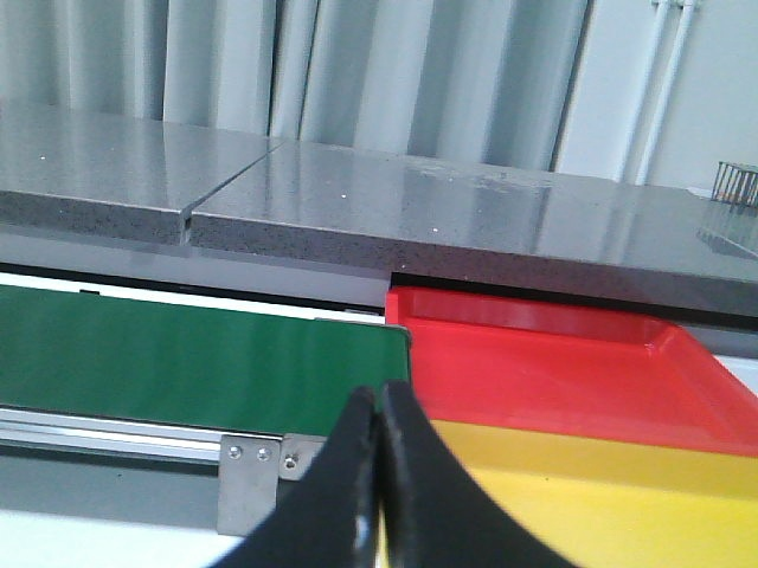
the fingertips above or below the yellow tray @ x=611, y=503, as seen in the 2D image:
above
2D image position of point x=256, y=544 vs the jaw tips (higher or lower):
lower
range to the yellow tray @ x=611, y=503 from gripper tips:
35.3 centimeters
